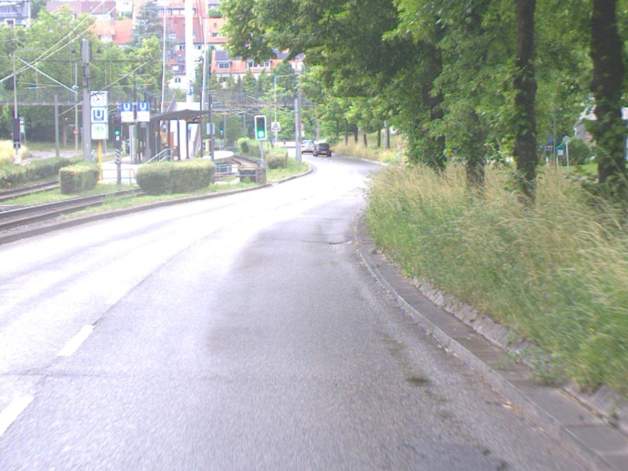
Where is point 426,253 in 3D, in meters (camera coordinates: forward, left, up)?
(28.63, -1.50, -0.24)

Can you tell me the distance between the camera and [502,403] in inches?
570

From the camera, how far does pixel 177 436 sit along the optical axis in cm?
1223

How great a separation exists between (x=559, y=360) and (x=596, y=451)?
11.4ft

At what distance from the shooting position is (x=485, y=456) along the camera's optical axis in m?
11.7

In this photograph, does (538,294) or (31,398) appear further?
(538,294)

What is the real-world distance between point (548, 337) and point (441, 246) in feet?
36.7

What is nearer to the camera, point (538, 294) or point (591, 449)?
point (591, 449)

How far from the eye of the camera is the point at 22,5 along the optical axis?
5182 centimetres

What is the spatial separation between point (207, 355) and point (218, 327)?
2995 mm

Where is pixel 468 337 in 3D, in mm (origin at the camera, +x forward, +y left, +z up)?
(18814, -1344, -878)

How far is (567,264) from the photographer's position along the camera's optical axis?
16.3 meters

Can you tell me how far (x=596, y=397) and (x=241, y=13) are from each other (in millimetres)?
41040

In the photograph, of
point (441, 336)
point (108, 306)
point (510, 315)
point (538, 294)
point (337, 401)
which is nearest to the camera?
point (337, 401)

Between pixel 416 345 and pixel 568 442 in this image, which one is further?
pixel 416 345

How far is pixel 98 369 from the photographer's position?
1620 cm

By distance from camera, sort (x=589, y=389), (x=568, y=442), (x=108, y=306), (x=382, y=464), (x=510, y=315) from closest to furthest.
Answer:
(x=382, y=464)
(x=568, y=442)
(x=589, y=389)
(x=510, y=315)
(x=108, y=306)

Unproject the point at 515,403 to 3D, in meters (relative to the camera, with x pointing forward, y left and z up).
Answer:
(14.47, -1.35, -1.12)

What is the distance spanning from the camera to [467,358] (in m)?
17.6

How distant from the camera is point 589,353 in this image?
13.9 meters

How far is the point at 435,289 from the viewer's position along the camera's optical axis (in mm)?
25371

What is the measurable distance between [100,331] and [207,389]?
4.84m

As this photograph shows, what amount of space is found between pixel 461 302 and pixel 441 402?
6985mm
